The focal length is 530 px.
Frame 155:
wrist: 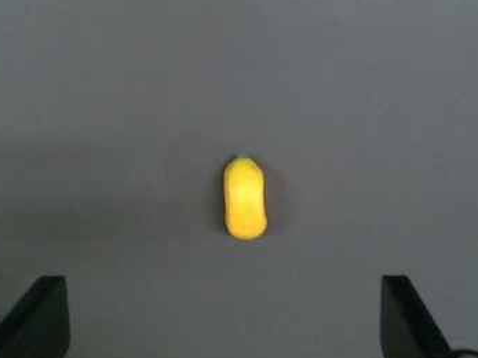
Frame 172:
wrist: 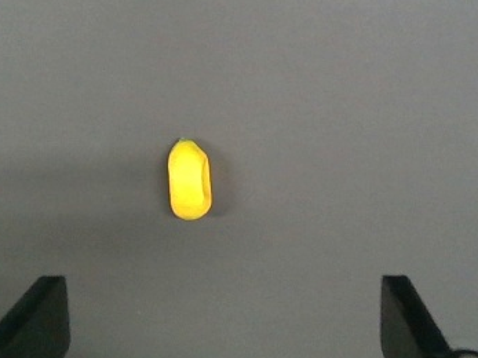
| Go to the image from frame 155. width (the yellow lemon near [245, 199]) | 4 centimetres |
